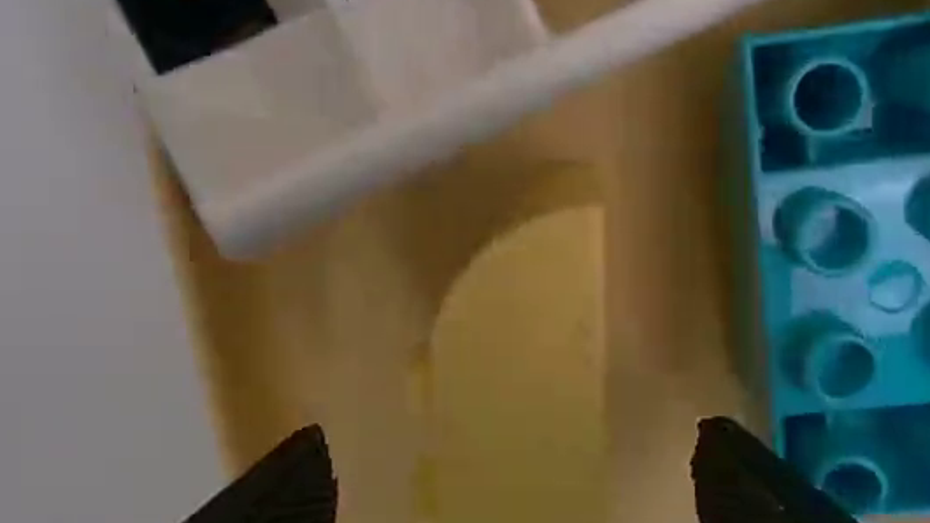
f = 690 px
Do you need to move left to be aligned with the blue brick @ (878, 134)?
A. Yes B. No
B
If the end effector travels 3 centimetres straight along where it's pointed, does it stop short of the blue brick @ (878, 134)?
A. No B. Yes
A
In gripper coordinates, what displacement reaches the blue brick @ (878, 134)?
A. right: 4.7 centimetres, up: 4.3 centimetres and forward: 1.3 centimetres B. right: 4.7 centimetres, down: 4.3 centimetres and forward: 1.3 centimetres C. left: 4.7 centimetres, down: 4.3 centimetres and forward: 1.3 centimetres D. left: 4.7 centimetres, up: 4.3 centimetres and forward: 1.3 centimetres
A
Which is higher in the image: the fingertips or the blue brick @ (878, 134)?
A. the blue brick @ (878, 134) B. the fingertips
A
